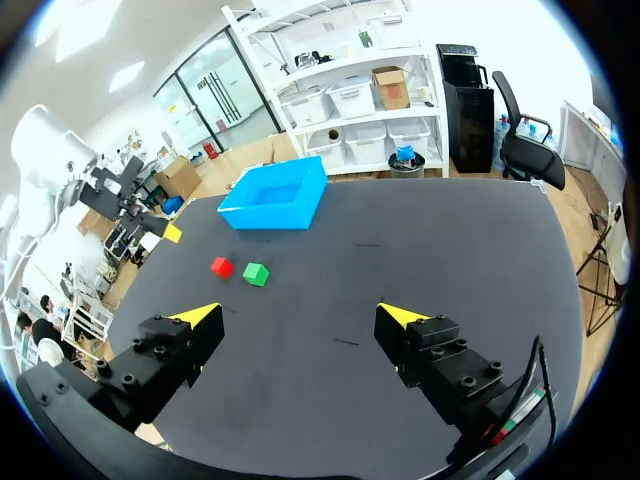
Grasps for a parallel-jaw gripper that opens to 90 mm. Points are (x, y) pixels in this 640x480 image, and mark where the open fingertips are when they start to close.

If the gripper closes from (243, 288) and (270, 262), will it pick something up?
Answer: Yes

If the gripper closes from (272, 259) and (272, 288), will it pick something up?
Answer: No

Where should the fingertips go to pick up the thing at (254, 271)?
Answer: [[257, 292], [259, 263]]

